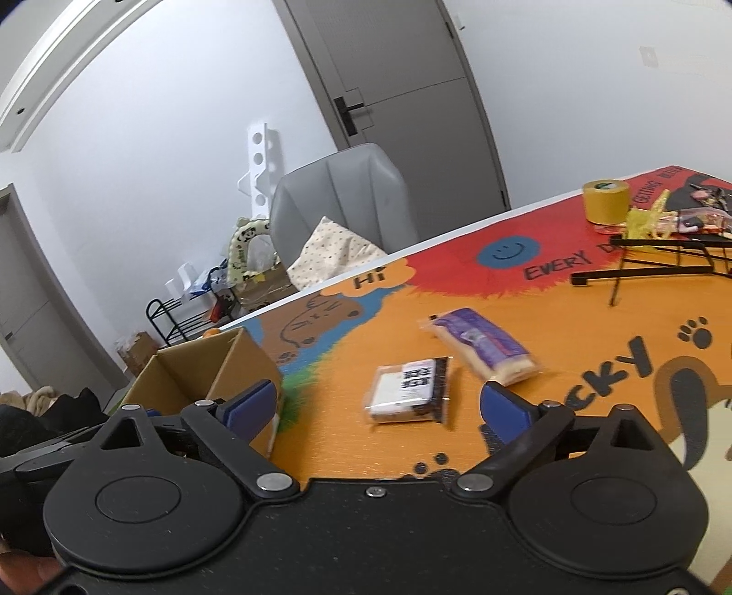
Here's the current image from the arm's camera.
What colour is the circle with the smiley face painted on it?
The smiley face circle is blue.
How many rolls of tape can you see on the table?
Just one.
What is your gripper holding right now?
Nothing, it's empty.
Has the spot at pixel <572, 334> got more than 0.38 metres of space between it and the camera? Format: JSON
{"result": false}
